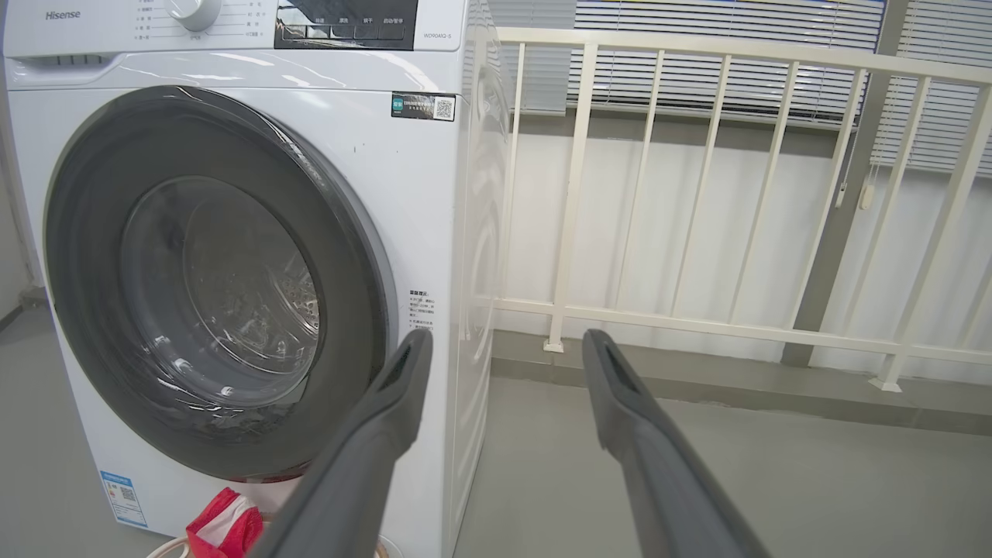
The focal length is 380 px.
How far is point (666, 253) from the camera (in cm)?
136.5
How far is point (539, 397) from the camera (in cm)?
121.4
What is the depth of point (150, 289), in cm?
53.2
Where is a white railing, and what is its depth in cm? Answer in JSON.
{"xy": [855, 60], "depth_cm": 87.9}
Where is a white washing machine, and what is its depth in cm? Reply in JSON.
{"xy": [260, 140], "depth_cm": 37.6}
